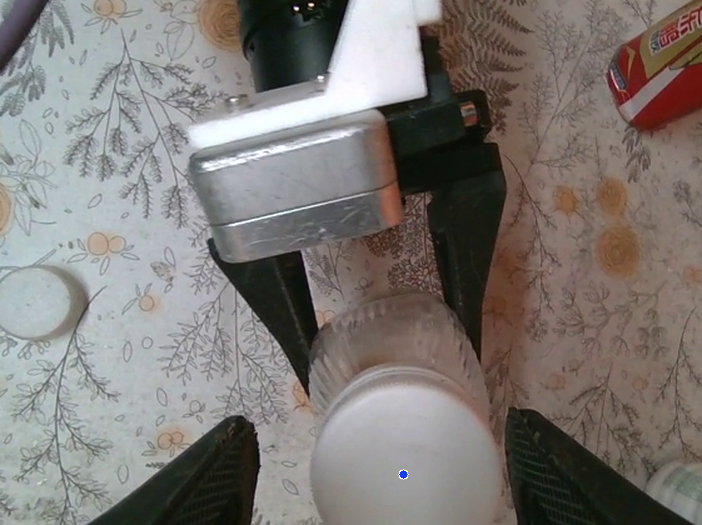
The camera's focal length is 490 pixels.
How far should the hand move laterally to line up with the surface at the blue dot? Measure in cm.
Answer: right: 0.5 centimeters
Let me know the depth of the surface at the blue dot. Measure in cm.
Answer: 9.9 centimeters
